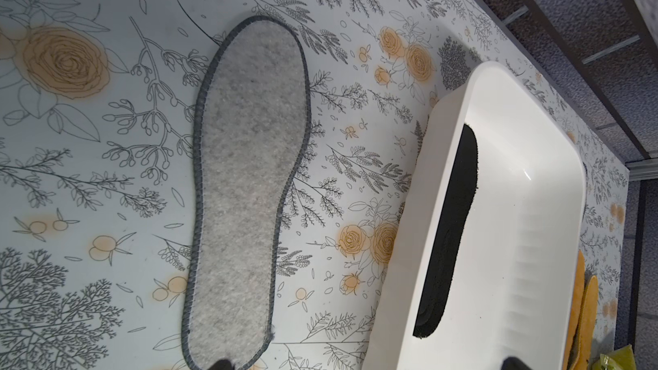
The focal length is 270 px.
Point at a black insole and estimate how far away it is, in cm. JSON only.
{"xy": [461, 190], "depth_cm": 31.5}
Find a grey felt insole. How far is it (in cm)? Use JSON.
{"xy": [252, 121], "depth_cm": 21.8}
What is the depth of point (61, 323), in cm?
16.1
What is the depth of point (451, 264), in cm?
30.0
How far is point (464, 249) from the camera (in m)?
0.33
